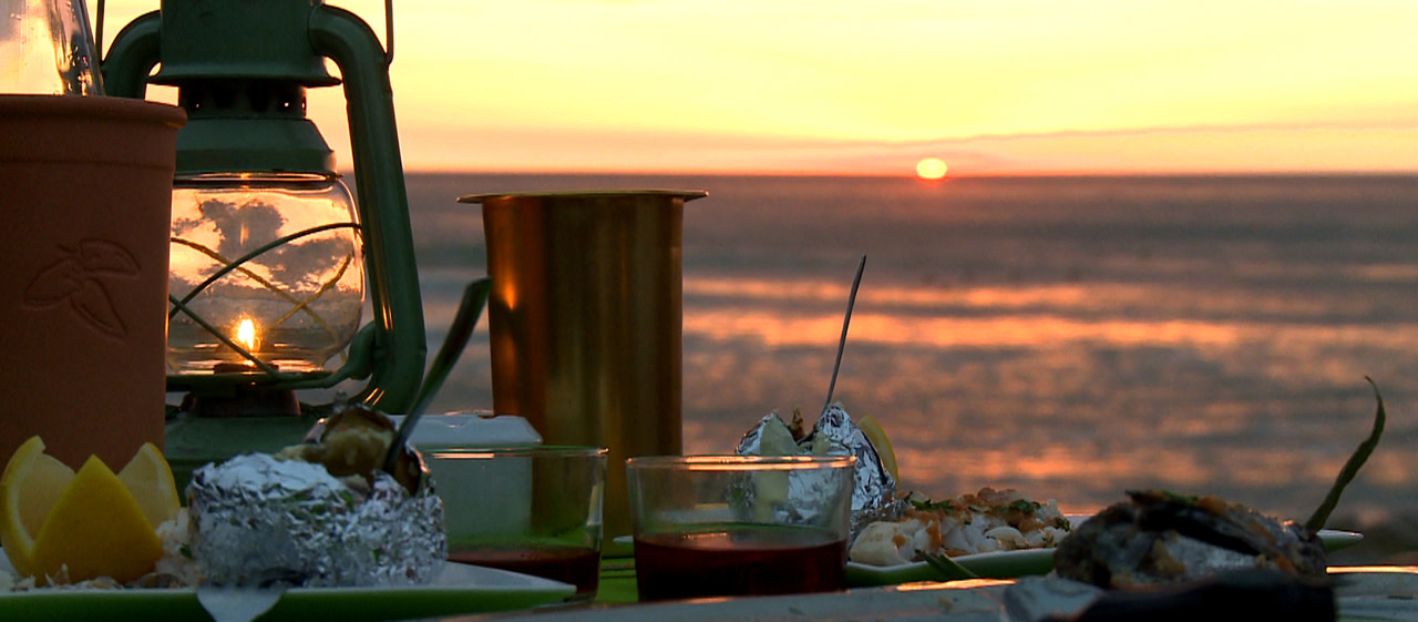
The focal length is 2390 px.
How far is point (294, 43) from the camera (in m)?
1.237
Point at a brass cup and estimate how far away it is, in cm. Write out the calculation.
Position in the image: (588, 322)
Endpoints: (568, 193), (623, 534)
Size in the image = sqrt((623 - 568)^2 + (534 - 193)^2) = 345 px
Real size: about 15.8 cm
Depth = focal length * real size / size in the image = 2390 * 15.8 / 345 = 109.5 cm
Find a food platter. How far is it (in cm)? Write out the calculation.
Position in the image: (1008, 562)
Endpoints: (846, 575), (1362, 537)
Size in the image = sqrt((1362 - 846)^2 + (575 - 537)^2) = 517 px
Real size: about 20.7 cm
Depth = focal length * real size / size in the image = 2390 * 20.7 / 517 = 95.7 cm
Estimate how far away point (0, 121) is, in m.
0.990
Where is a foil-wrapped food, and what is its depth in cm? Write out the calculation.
Position in the image: (1181, 541)
Endpoints: (1059, 544), (1317, 541)
Size in the image = sqrt((1317 - 1059)^2 + (544 - 541)^2) = 258 px
Real size: about 8.5 cm
Depth = focal length * real size / size in the image = 2390 * 8.5 / 258 = 78.7 cm
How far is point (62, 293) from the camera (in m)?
0.990
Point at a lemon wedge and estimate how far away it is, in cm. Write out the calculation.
Position in the image: (152, 485)
Endpoints: (140, 448), (165, 521)
Size in the image = sqrt((165 - 140)^2 + (521 - 448)^2) = 77 px
Real size: about 3.1 cm
Depth = focal length * real size / size in the image = 2390 * 3.1 / 77 = 96.2 cm
